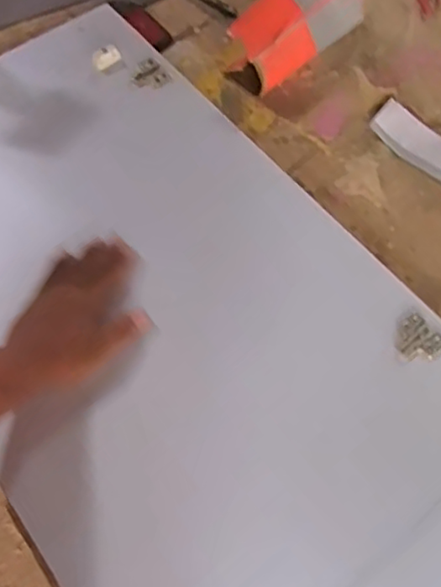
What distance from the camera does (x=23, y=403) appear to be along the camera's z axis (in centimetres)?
61.3

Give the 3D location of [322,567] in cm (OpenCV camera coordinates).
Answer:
(9.4, 25.2, 56.1)

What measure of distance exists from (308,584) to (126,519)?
0.180 m

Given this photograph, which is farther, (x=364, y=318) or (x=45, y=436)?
(x=364, y=318)

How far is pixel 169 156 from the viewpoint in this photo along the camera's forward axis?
2.677 feet

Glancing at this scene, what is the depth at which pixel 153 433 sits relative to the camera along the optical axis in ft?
2.060

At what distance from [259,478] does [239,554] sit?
73 mm

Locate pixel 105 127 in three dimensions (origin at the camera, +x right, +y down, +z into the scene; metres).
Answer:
(-0.154, -0.223, 0.826)

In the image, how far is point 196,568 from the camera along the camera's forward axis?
22.32 inches

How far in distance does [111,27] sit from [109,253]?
0.378 metres

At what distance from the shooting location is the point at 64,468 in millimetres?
601

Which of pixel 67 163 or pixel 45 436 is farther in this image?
pixel 67 163

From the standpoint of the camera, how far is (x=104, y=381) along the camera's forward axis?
641mm

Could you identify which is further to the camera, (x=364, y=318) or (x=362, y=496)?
(x=364, y=318)

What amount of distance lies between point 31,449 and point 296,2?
675 mm

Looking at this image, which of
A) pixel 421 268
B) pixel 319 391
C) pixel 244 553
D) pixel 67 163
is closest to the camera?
pixel 244 553

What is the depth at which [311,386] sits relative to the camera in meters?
0.640

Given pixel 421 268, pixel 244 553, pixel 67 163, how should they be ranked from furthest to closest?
pixel 67 163, pixel 421 268, pixel 244 553

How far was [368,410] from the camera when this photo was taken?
621mm

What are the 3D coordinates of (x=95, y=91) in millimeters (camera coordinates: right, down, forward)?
(-170, -274, 835)

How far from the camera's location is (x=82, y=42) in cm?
85.7

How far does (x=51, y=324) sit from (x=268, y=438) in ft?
0.841

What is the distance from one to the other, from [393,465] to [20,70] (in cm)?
70.2
